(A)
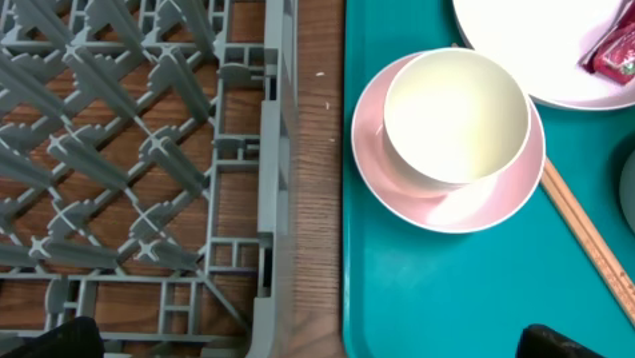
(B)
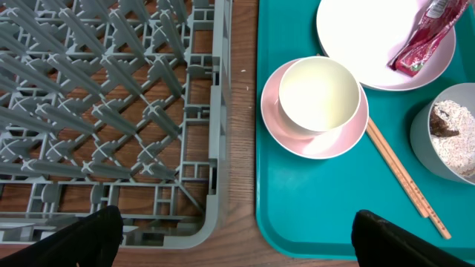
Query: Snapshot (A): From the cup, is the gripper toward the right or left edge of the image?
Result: left
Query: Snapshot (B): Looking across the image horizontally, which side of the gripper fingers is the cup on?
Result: right
